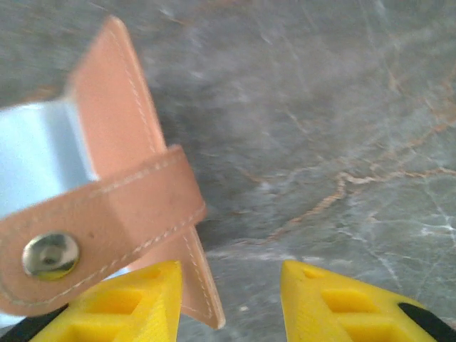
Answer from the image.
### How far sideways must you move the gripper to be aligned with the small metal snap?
Left 39 millimeters.

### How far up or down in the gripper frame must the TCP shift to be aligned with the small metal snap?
Up 30 millimeters.

